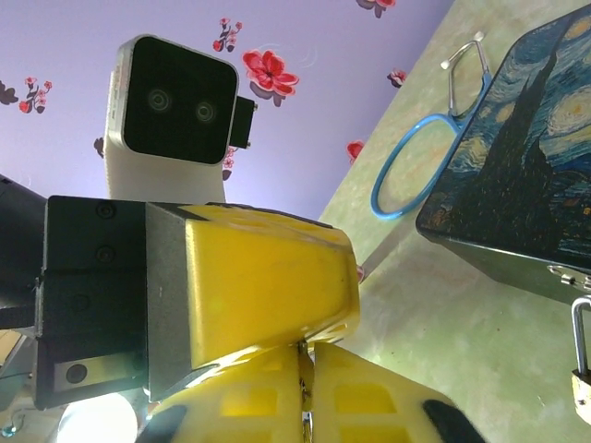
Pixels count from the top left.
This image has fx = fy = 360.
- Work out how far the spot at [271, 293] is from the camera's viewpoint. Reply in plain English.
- Its depth is about 0.077 meters.
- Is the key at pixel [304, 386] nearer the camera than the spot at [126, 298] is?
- yes
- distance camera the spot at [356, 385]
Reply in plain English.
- Estimated at 0.071 meters.
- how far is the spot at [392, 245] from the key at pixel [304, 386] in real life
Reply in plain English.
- About 0.385 meters apart.
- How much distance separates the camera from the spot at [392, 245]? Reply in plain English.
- Close to 0.440 meters.
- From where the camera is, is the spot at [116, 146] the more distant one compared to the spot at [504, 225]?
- no
